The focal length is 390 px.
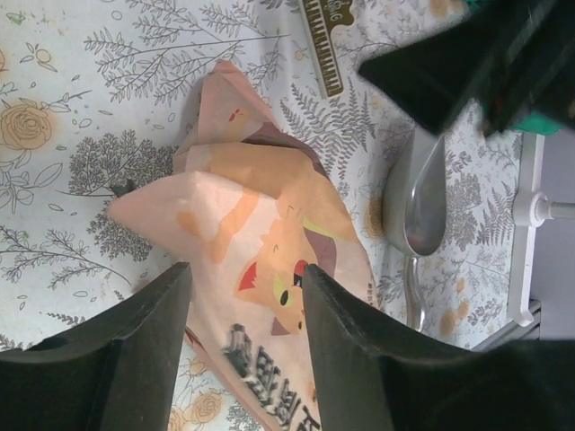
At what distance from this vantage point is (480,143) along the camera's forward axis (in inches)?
21.86

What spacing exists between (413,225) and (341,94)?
0.16 meters

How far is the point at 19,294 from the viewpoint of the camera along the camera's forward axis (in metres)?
0.22

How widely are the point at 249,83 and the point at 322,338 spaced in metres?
0.24

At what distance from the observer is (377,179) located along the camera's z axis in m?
0.42

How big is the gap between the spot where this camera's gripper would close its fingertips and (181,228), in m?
0.05

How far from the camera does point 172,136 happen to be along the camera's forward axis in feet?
0.90

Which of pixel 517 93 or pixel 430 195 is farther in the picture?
pixel 430 195

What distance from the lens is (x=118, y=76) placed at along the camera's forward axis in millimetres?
247

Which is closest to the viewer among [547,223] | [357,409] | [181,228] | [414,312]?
[357,409]

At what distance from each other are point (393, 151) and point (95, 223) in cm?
31.7

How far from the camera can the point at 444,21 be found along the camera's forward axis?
476mm

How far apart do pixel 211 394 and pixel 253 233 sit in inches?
7.01

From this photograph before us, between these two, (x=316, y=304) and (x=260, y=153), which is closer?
(x=316, y=304)

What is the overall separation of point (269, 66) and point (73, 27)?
152 millimetres

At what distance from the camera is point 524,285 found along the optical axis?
2.124 ft

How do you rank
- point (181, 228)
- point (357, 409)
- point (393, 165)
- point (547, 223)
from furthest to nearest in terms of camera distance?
point (547, 223) > point (393, 165) > point (181, 228) > point (357, 409)

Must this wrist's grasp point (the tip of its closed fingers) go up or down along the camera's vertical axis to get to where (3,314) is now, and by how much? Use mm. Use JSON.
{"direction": "down", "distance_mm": 39}

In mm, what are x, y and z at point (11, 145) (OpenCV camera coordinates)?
(-162, -41, 211)

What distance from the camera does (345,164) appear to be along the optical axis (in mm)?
391

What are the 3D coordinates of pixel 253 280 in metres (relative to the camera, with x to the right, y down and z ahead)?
(-0.019, 0.037, 0.216)

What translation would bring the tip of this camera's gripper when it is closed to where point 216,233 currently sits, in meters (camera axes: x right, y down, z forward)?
(-0.020, -0.011, 0.044)

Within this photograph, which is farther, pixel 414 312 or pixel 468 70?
pixel 414 312

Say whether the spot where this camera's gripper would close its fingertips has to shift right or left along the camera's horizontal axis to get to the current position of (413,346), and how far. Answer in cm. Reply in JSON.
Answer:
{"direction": "right", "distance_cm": 3.9}

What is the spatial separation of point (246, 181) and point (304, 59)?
0.594 ft

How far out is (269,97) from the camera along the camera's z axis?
12.79 inches

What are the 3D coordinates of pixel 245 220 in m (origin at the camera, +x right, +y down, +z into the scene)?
(-0.023, 0.003, 0.207)
